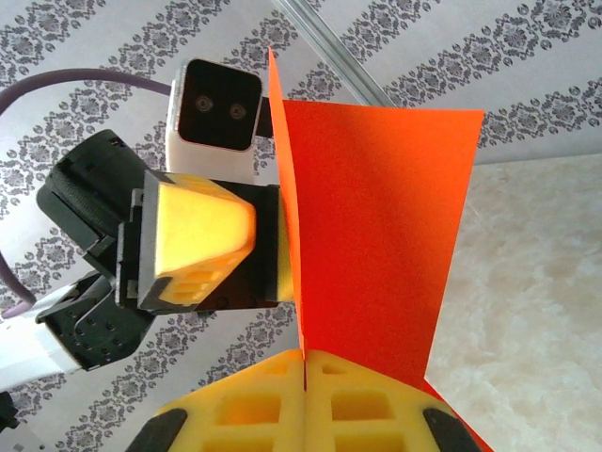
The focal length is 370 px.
<question>Which is closer to where the photo was taken from, the paper at [376, 217] or the surface at [564, 49]?</question>
<answer>paper at [376, 217]</answer>
<question>Which object lies further away from the lens, the surface at [205, 361] or the surface at [579, 345]?</question>
<answer>surface at [205, 361]</answer>
<question>What depth does the camera see the surface at [372, 332] at (cm)? No need to be exact. Digits only.</question>
<answer>13</answer>
<question>What depth would a depth sensor at the camera report for the surface at [329, 298] (cm)? No need to be exact. Digits only.</question>
<answer>13</answer>
<question>What's the distance to the surface at [444, 352] from the camera position (cm)? No need to be exact. Digits only.</question>
<answer>48</answer>
<question>Less than 8 cm between the lens and the surface at [349, 348]? (Y/N)</question>
<answer>N.</answer>
